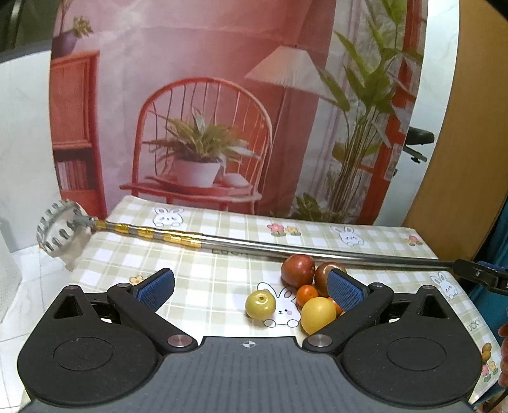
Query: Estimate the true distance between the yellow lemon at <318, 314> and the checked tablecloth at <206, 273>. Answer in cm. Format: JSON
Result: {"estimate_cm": 20.2}
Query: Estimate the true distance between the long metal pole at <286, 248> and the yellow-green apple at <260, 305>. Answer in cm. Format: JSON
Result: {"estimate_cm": 16.0}
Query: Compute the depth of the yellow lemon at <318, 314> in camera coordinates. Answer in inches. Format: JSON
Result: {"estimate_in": 12.3}
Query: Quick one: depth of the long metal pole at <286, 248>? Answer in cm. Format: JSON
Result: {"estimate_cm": 45.5}
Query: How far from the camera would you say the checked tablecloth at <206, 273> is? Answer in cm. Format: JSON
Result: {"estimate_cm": 40.0}
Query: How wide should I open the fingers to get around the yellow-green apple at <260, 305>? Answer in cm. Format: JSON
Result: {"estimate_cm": 4.5}
